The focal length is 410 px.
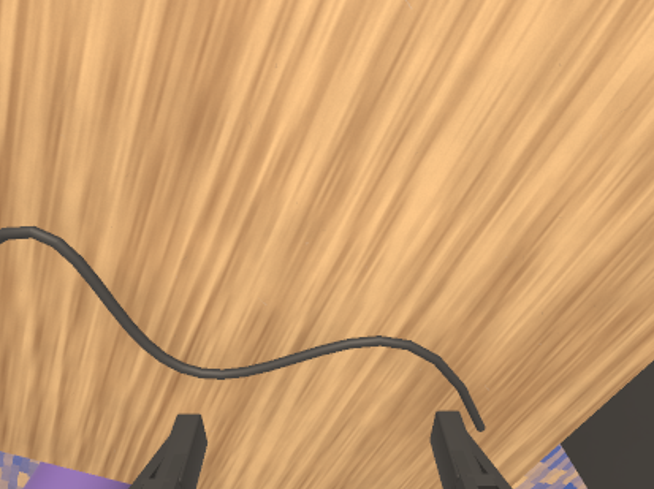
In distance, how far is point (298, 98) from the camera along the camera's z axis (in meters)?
0.18

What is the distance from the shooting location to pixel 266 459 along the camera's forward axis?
11.06 inches

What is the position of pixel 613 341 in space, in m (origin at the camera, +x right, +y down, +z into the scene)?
(0.171, 0.059, 0.242)

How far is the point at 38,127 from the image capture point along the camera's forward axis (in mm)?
187

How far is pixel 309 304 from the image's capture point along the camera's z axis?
0.746 ft

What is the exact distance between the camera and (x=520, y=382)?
25.5cm

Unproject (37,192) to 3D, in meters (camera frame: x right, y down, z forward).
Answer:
(-0.137, -0.023, 0.198)

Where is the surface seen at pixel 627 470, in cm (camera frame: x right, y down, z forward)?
(39.9, 30.2, 52.1)

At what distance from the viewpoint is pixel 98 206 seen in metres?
0.20

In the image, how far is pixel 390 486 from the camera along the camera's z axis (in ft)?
0.97

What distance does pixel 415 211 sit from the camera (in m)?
0.21

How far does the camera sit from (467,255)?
217mm
